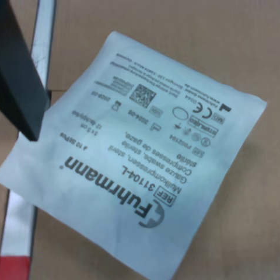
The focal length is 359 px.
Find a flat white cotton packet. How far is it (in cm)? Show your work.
Location: (132, 169)
Edges: (55, 102), (215, 195)
Apparent size = sqrt((215 - 55)**2 + (195 - 102)**2) = 185 px
Physical size ~ 7.1 cm
Distance from the camera = focal length * physical size / apparent size = 359 * 7.1 / 185 = 13.8 cm
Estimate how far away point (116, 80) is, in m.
0.147
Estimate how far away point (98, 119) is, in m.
0.139
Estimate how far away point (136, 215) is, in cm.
12.3
